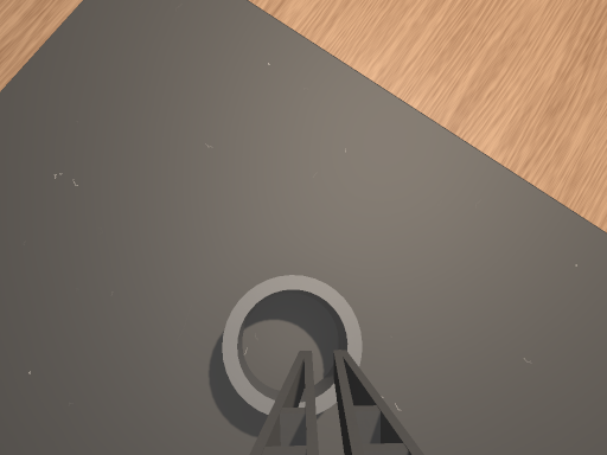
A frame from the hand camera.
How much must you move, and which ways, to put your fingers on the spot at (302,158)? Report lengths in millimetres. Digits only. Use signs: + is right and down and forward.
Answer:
[-2, -41, 287]
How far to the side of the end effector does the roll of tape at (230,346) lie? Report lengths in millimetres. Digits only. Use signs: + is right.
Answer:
-53
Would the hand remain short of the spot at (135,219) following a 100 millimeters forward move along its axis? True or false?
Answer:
True.
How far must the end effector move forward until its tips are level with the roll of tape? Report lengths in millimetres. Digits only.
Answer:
184
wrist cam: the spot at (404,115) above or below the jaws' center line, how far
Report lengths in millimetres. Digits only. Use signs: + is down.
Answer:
-77
